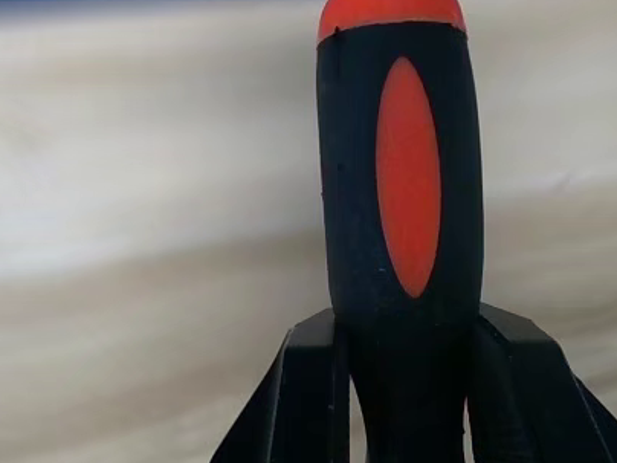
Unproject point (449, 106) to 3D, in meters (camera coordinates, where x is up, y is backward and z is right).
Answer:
(0.018, -0.088, 0.021)

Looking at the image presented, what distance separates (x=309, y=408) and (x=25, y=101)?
203mm

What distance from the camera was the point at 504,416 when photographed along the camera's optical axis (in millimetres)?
72

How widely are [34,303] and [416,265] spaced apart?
0.504 feet

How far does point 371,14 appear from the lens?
8.9cm

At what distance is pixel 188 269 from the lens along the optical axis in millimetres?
205

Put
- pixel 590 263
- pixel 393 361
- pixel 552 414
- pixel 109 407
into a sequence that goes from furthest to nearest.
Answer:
1. pixel 590 263
2. pixel 109 407
3. pixel 393 361
4. pixel 552 414

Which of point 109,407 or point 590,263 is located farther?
point 590,263

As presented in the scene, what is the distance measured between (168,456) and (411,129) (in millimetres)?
139

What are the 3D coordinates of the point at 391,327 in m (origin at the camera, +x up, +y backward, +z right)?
(-0.014, -0.087, 0.012)

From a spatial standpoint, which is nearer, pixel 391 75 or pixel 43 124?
pixel 391 75

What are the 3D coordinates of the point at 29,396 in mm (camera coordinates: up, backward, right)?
(-51, -186, -85)

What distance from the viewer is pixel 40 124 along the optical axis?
0.226 metres

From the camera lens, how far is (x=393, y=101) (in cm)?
8.7

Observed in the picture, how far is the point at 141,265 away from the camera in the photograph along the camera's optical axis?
20.5cm

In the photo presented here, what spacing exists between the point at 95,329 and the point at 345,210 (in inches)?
5.27

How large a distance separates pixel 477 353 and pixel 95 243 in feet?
0.510

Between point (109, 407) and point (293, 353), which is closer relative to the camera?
point (293, 353)

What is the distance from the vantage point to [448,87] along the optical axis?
0.290 ft

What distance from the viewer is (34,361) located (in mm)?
190

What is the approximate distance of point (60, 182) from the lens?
0.216 metres

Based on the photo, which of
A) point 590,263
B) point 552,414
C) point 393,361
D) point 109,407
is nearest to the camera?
point 552,414
